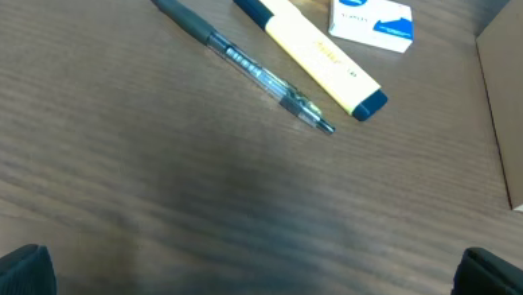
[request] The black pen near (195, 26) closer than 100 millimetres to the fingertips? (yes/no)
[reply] no
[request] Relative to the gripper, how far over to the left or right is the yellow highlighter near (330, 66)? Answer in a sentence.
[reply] I'd say 46 millimetres to the right.
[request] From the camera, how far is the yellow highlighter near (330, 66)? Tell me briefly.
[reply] 253 millimetres or so.
